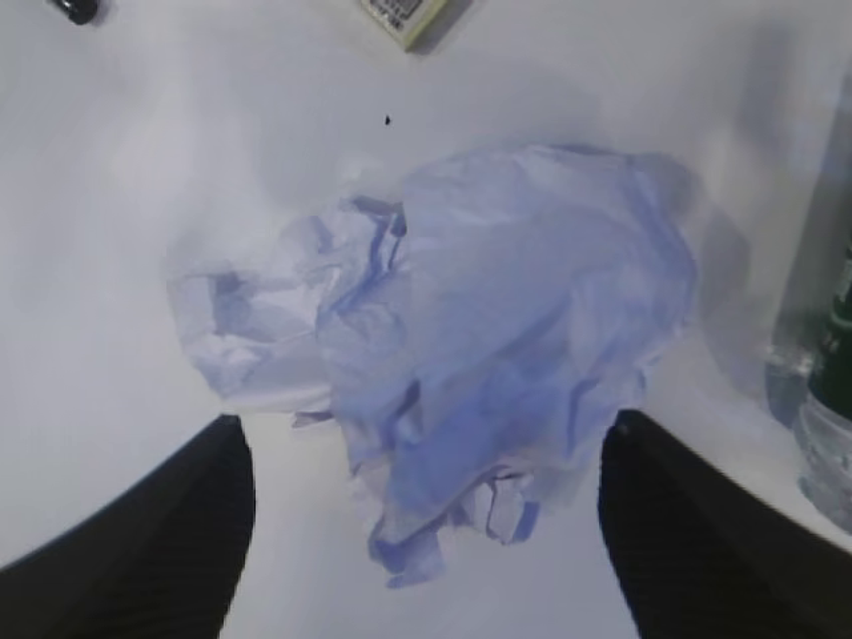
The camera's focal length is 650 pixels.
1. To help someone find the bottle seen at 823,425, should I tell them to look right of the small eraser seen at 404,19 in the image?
Yes.
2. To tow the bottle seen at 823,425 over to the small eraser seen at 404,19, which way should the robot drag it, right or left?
Left.
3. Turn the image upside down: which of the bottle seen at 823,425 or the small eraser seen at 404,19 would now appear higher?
The bottle.
